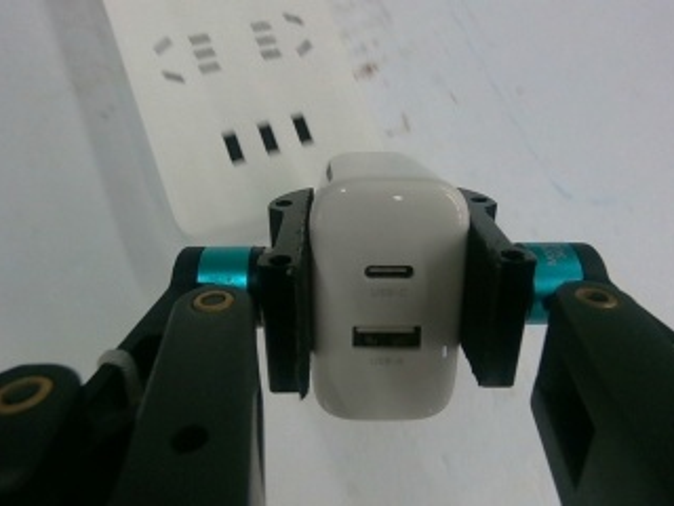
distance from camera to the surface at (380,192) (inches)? 3.6 inches
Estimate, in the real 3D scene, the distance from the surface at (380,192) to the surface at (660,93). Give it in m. 0.259 meters
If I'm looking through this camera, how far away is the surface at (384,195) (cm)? 9.2 centimeters
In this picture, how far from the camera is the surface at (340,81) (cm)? 18.9 centimeters
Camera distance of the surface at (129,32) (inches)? 6.9 inches
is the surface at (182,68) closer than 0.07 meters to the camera Nope
